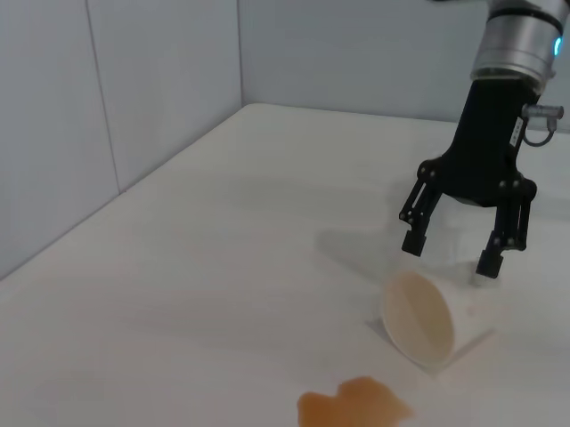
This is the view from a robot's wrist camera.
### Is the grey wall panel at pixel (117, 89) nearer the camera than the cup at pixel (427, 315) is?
No.

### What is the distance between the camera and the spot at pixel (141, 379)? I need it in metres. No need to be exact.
~0.41 metres.

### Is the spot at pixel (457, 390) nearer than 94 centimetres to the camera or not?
Yes.

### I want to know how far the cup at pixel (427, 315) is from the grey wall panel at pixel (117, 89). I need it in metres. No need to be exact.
~0.44 metres.

